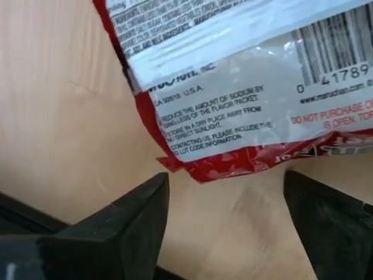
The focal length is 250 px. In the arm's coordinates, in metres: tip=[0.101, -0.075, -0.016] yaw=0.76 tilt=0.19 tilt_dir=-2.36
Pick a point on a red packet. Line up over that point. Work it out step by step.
Red packet: at (282, 85)
Going straight down, the gripper lands at: (230, 182)
Offset right in the picture ~ 0.015 m
Offset up in the picture ~ 0.048 m
Picture right, in the arm's axes = (cos(yaw), sin(yaw)) = (cos(0.76), sin(0.76)) = (0.725, 0.689)
Picture up, in the arm's axes = (-sin(yaw), cos(yaw)) = (-0.689, 0.725)
Move = offset right * picture right + offset up * picture up = 0.015 * (0.725, 0.689) + 0.048 * (-0.689, 0.725) = (-0.022, 0.045) m
New position = tip + move = (0.101, -0.075) + (-0.022, 0.045) = (0.079, -0.030) m
Length of the move = sqrt((-0.022)**2 + 0.045**2) = 0.050 m
Lined up already (within 0.02 m)? 0.050 >= 0.02, so no
